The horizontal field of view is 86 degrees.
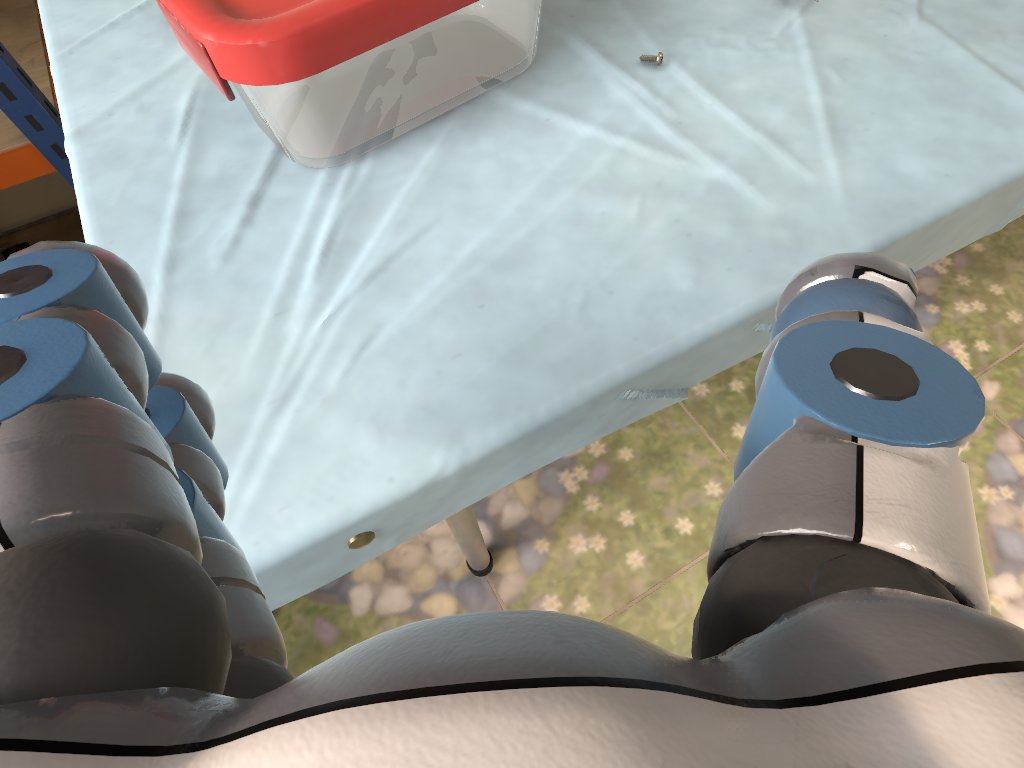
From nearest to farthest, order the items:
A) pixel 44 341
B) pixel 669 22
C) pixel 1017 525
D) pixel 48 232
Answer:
pixel 44 341
pixel 669 22
pixel 1017 525
pixel 48 232

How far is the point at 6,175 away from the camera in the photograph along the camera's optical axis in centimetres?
66.5

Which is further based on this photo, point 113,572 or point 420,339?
point 420,339

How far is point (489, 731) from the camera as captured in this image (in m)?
0.03

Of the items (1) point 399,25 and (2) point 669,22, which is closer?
(1) point 399,25

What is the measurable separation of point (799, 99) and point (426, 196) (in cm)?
18.7

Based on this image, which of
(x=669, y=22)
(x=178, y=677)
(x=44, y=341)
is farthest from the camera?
(x=669, y=22)

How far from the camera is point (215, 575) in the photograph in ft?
0.26

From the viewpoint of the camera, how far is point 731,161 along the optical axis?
9.68 inches

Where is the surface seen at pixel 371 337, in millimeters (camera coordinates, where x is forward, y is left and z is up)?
(207, 53, 18)

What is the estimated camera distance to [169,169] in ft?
0.86

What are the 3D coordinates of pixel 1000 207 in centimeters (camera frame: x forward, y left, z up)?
(26.1, -23.2, 8.4)

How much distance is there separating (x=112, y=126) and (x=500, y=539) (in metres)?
0.70

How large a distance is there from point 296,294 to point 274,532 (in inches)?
3.77

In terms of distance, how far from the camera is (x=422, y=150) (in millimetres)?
260

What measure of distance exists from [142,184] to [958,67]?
0.40 metres

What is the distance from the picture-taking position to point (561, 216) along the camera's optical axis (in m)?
0.23

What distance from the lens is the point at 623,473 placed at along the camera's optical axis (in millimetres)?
886

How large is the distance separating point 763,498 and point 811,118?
26.3 cm

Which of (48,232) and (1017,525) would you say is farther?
(48,232)

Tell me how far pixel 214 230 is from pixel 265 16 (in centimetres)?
8.7

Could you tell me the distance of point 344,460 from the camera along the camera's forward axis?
184 mm

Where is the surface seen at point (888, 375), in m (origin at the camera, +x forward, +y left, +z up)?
(0.076, -0.052, 0.001)
